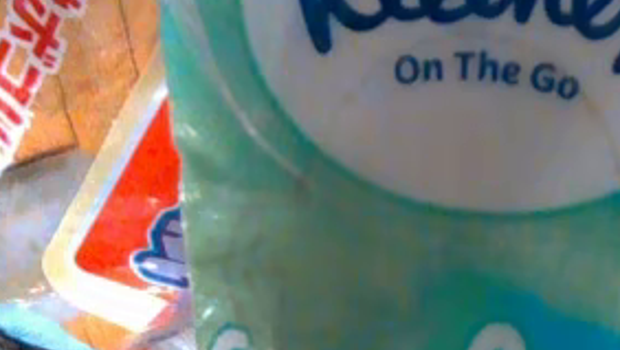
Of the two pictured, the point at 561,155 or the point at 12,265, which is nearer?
the point at 561,155

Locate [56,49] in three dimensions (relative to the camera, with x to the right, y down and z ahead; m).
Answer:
(-0.030, -0.014, 0.093)

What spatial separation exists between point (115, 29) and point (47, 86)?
0.013m

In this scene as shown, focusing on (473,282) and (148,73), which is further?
(148,73)

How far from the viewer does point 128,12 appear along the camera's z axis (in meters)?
0.088

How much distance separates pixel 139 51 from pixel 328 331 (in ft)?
0.151

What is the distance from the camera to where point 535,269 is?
5.4 centimetres

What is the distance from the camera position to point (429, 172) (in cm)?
5.6

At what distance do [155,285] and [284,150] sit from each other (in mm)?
57

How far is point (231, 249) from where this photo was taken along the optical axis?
0.210 feet

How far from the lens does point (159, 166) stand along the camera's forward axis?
0.323ft

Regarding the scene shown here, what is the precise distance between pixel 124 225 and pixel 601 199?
7.1 cm

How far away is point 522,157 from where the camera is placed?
5.4cm

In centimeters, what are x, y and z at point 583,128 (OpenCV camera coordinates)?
(2.1, -0.4, 5.3)

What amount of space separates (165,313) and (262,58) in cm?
6.4

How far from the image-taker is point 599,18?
52 mm

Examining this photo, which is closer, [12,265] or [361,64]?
[361,64]

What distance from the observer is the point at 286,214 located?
0.061 metres

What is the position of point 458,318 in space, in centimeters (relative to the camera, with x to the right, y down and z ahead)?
(1.2, 1.1, 5.6)

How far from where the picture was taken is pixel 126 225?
10.5cm
